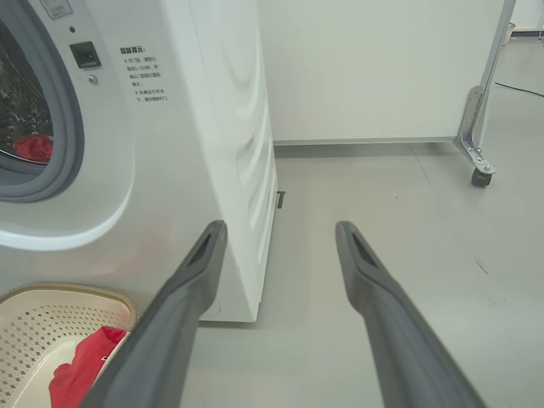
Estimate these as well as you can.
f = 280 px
### Tell me by how much the surface at (287, 186) is farther from the camera than the surface at (231, 171). (in millimetres) Roughly is fine. Answer in a sentence.
How much farther the surface at (287, 186) is than the surface at (231, 171) from the camera: 479 mm.

### How far does the camera sit from the surface at (540, 105) (millimetres)? Roughly is fine. Answer in a sentence.
The camera is separated from the surface at (540, 105) by 1149 mm.

### Let me know the depth of the surface at (454, 185). (in millimetres) Roughly is fine. Answer in a sentence.
The camera is separated from the surface at (454, 185) by 766 mm.

### please estimate depth for the surface at (242, 52)
(in millimetres) Roughly is fine. Answer in a sentence.
The image puts the surface at (242, 52) at a depth of 445 mm.

### Judge whether the surface at (420, 199) lies more than 1300 mm away from the camera. Write 1 for yes and 0 for no.
0

